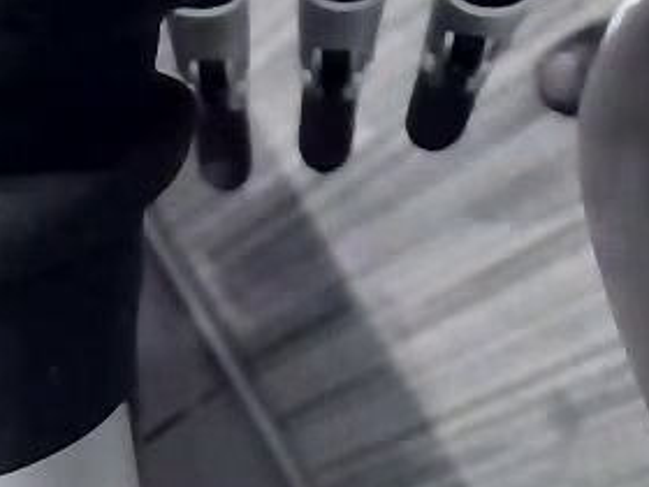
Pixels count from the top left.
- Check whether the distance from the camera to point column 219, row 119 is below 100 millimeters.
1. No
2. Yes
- 1.
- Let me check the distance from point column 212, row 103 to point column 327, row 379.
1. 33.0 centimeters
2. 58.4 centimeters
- 2.
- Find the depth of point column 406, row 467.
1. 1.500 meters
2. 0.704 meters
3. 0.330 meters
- 2.
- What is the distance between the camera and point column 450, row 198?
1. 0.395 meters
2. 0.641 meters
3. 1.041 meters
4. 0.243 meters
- 2.
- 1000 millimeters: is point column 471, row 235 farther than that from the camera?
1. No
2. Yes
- 1.
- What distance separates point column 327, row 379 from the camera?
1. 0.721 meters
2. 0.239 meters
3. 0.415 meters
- 1.
